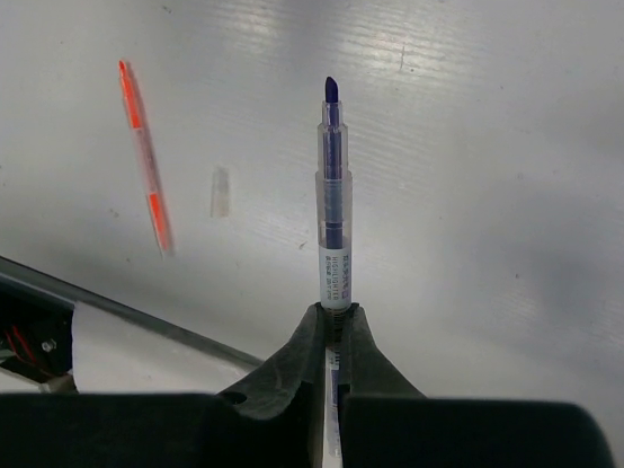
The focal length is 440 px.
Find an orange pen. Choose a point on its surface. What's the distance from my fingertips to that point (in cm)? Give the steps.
Where the fingertips would meet: at (337, 316), depth ≈ 14.9 cm
Orange pen: at (131, 93), depth ≈ 31.1 cm
Ahead = object depth - fingertip depth = 31.1 - 14.9 = 16.2 cm
Right of the fingertips ≈ -15.3 cm
Down from the fingertips ≈ -13.7 cm
Straight-line distance = sqrt(ahead^2 + right^2 + down^2) = sqrt(16.2^2 + (-15.3)^2 + (-13.7)^2) = 26.2 cm
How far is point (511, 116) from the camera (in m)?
0.25
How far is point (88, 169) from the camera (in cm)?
34.7
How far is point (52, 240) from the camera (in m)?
0.39
